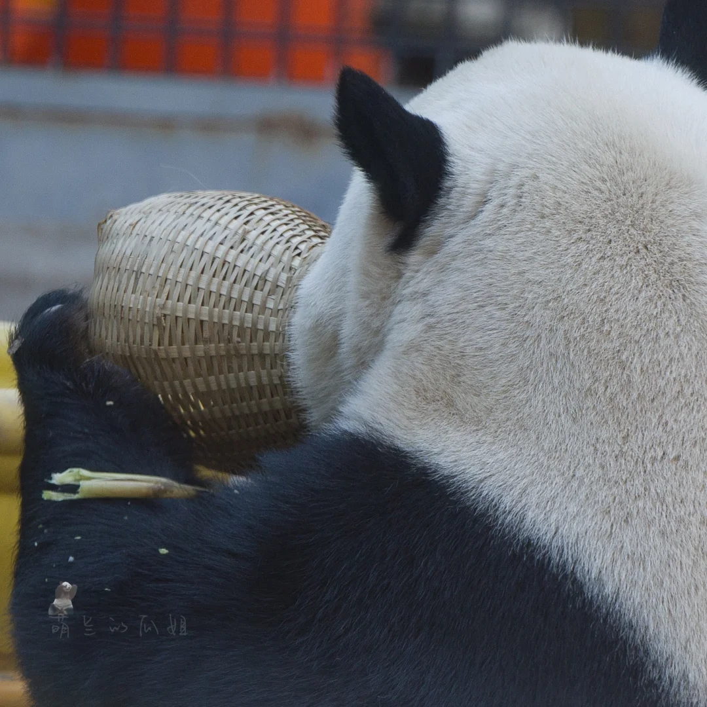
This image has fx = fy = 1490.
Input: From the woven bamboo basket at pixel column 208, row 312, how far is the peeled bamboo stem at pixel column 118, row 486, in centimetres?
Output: 15.7cm
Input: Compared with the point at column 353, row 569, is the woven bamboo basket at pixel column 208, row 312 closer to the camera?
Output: no
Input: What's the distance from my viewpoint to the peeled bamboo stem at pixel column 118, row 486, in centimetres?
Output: 111.6cm
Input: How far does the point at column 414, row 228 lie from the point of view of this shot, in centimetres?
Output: 105.8cm
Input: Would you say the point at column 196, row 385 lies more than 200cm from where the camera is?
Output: no
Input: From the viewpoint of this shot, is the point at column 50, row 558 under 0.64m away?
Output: no
